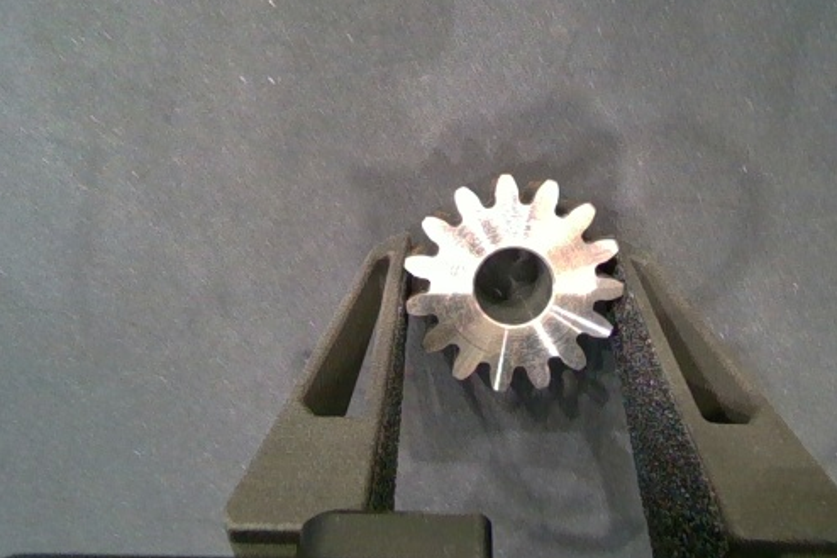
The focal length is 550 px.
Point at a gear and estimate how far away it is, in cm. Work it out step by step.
Location: (517, 287)
Endpoints: (504, 175), (521, 368)
Size in the image = √((521 − 504)² + (368 − 175)²) = 194 px
Actual size ≈ 3.9 cm
Distance = focal length × actual size ÷ size in the image = 550 × 3.9 ÷ 194 = 11.1 cm
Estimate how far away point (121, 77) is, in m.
0.126
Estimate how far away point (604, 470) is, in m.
0.142
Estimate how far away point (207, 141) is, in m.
0.128
